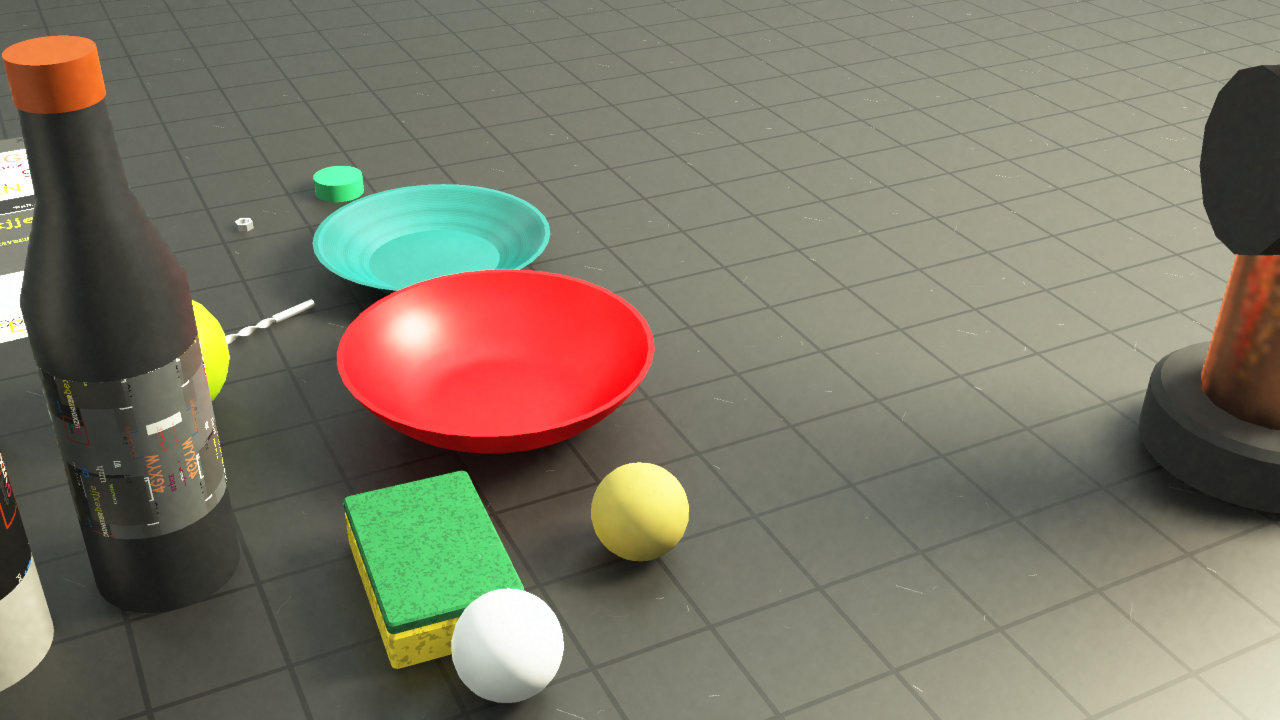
| dist the bottle at (x=116, y=347) to the cap at (x=338, y=184) | 41 cm |
| nearer to lens (the cap at (x=338, y=184) / pixel (x=71, y=274)) | pixel (x=71, y=274) |
| the ball at (x=639, y=511) camera distance | 55 cm |
| the plate at (x=429, y=235) camera distance | 83 cm |
| nearest pick (the bottle at (x=116, y=347), pixel (x=556, y=234)) | the bottle at (x=116, y=347) |
